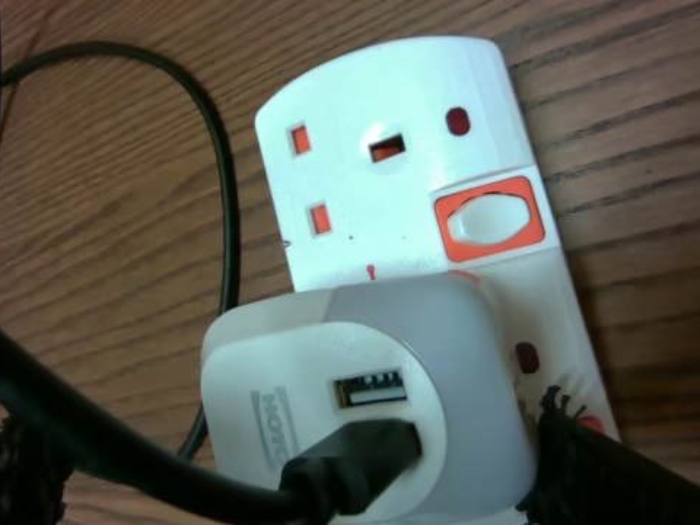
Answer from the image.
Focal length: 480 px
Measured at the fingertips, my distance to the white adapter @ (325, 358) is 1.9 cm.
